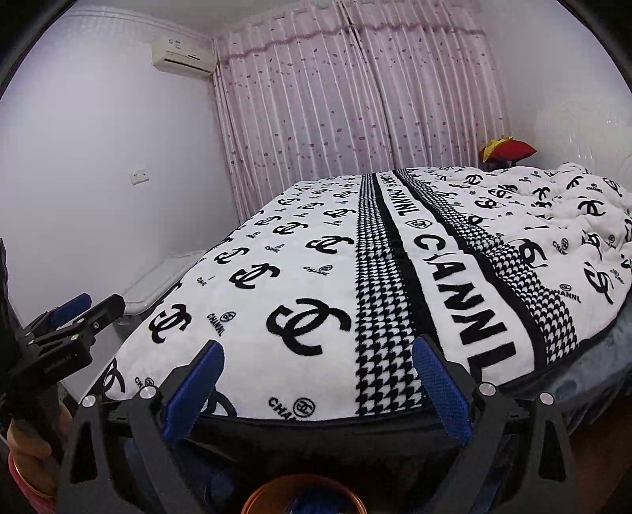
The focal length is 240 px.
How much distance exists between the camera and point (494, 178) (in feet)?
2.83

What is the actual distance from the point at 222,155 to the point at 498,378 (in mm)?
2777

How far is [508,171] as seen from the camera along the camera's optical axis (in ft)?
2.98

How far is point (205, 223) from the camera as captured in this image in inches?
81.05

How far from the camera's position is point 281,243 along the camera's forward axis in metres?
0.64

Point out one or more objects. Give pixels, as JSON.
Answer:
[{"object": "orange bowl", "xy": [301, 499]}]

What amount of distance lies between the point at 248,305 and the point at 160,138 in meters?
1.90

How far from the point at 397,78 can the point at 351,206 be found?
6.230 ft

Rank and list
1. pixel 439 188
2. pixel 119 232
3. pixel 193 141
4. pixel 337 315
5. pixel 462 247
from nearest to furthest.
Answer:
pixel 337 315 → pixel 462 247 → pixel 439 188 → pixel 119 232 → pixel 193 141

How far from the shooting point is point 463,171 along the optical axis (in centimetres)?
102.4

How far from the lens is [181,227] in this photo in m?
1.75

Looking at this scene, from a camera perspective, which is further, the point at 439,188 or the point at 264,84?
the point at 264,84

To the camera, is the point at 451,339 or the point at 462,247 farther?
the point at 462,247

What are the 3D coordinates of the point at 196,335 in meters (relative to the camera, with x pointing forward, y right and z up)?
(0.350, -0.196, -0.098)

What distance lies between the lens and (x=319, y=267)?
1.544 ft

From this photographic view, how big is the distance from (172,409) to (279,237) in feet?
2.14

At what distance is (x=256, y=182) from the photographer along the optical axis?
2.46 meters

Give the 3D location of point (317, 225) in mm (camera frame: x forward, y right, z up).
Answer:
(715, -3, 147)
